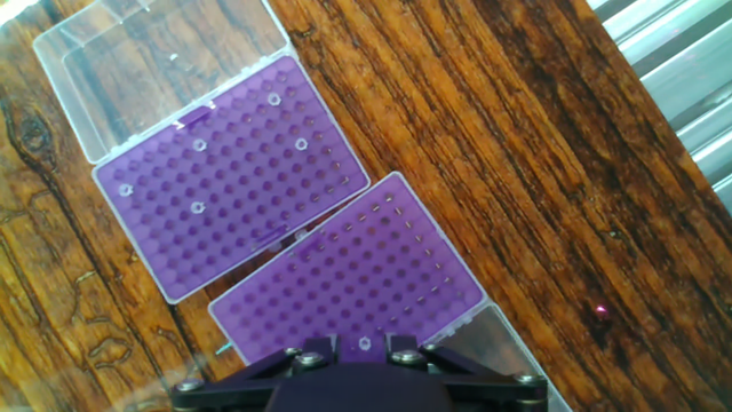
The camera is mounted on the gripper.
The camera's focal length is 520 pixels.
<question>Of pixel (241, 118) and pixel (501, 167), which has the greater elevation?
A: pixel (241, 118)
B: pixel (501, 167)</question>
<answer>A</answer>
